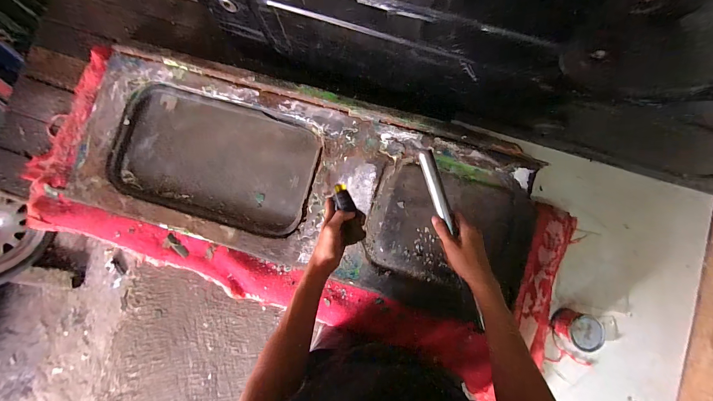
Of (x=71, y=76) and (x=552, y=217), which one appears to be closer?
(x=552, y=217)

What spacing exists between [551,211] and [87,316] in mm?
1959

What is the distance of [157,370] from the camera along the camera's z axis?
4.382 ft

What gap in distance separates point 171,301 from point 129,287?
197mm

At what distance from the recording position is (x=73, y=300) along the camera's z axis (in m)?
1.479

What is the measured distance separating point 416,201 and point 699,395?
69.1cm

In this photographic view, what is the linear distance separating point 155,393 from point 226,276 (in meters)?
1.051

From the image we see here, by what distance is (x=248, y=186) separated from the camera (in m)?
0.689

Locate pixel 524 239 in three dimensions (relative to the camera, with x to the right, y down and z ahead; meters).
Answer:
(0.359, 0.083, 0.657)

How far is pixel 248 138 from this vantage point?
705 mm

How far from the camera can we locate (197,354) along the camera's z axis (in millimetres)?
1337

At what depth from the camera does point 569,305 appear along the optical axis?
68.6 centimetres

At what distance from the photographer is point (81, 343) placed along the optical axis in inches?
58.08

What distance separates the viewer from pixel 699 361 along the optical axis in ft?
2.101

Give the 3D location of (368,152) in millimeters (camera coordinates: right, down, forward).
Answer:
(26, -105, 664)

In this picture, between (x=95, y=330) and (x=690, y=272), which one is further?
(x=95, y=330)

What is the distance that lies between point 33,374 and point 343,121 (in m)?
1.970

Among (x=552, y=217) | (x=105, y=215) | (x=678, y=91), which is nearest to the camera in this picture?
(x=678, y=91)

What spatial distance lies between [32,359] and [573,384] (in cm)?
223.8

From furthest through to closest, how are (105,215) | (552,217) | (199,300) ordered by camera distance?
(199,300), (105,215), (552,217)

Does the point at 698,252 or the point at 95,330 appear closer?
the point at 698,252

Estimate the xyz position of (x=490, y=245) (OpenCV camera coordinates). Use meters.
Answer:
(0.290, 0.098, 0.666)

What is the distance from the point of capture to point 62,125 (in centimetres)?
76.5
